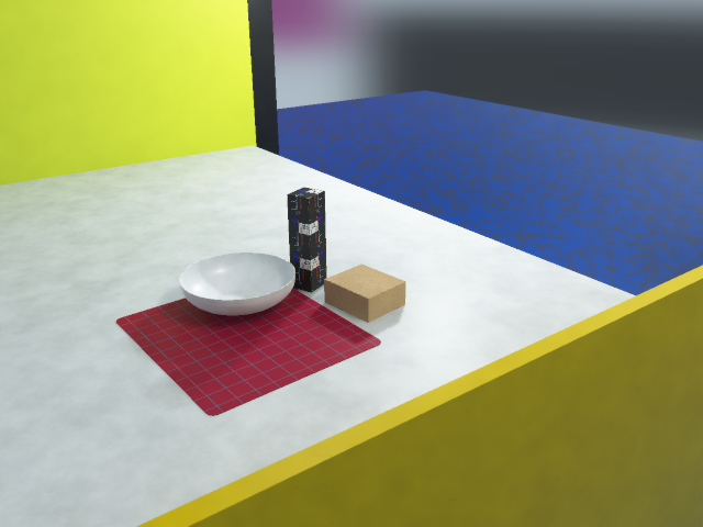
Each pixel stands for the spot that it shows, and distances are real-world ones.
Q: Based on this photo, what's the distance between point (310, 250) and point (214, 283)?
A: About 7.1 in.
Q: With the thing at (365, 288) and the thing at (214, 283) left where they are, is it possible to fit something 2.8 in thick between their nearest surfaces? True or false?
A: False.
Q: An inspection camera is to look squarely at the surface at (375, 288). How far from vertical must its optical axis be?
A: About 1°.
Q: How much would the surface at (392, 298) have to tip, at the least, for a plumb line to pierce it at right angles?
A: About 90°.
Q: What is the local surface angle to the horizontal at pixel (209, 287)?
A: About 31°.
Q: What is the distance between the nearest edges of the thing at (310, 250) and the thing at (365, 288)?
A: About 1.6 in.
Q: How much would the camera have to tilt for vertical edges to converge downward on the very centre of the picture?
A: About 66°.
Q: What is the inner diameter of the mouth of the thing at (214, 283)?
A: About 7.3 in.
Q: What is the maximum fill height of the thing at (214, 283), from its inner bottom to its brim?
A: About 2.0 in.
